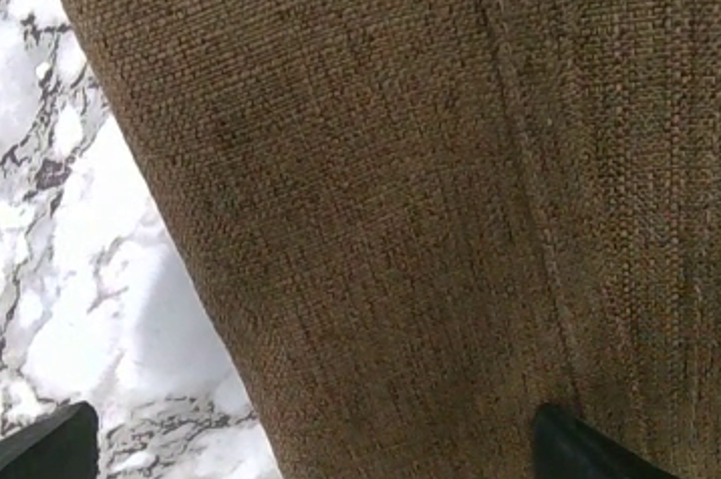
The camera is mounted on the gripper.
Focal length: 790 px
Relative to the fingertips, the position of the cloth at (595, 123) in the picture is higher.
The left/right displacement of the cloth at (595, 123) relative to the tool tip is 43 millimetres right.
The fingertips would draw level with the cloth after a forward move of 15 millimetres.
